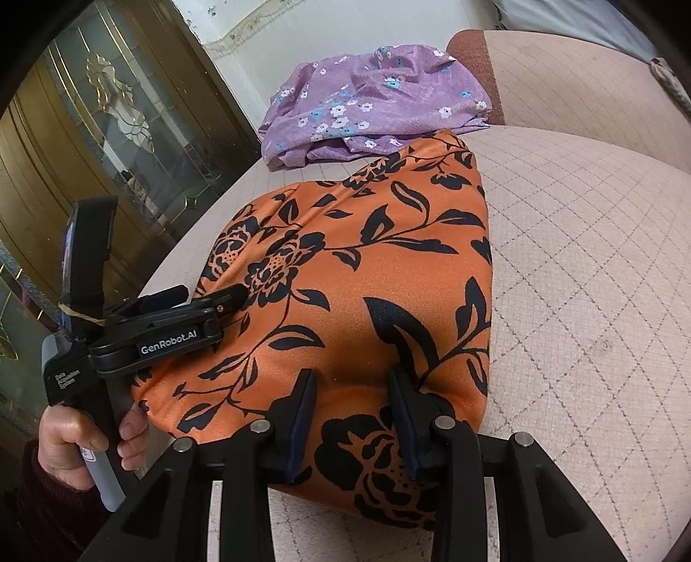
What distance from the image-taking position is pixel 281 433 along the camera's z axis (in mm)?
75

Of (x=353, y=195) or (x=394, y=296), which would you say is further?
(x=353, y=195)

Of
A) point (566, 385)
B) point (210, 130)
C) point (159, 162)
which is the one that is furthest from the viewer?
point (210, 130)

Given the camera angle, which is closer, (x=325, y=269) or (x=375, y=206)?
(x=325, y=269)

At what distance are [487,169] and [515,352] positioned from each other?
0.229 m

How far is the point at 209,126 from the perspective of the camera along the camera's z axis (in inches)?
29.09

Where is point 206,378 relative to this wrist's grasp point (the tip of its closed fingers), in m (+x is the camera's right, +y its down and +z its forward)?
(-0.087, 0.008, 0.010)

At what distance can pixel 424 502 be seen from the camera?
0.077 metres

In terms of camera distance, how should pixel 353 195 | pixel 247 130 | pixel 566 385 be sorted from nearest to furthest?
pixel 566 385 → pixel 353 195 → pixel 247 130

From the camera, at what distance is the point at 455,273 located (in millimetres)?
121

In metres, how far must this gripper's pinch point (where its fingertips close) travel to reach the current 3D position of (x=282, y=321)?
0.048

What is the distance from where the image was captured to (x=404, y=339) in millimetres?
114

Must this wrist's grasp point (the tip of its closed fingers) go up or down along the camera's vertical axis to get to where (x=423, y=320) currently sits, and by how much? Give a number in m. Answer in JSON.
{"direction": "up", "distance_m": 0.029}

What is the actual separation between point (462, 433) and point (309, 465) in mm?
65

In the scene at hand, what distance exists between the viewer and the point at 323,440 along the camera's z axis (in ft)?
0.334

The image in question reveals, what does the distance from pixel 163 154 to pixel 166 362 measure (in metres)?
0.908

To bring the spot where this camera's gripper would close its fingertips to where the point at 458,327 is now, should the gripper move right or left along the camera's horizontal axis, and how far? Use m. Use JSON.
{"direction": "right", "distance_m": 0.046}

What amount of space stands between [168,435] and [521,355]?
279 mm

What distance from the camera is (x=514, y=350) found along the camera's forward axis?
0.432ft

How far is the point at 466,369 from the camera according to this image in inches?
3.99

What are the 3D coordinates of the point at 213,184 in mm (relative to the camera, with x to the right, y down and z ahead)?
(-519, -454, 840)

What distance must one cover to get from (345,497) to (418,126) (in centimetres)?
43.7

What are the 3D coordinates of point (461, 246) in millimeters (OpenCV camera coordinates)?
(60, -31, 132)

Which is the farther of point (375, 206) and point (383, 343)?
point (375, 206)

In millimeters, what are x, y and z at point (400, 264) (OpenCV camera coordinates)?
(26, -20, 130)

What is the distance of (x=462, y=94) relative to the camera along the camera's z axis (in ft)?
1.050

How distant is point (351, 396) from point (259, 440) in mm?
53
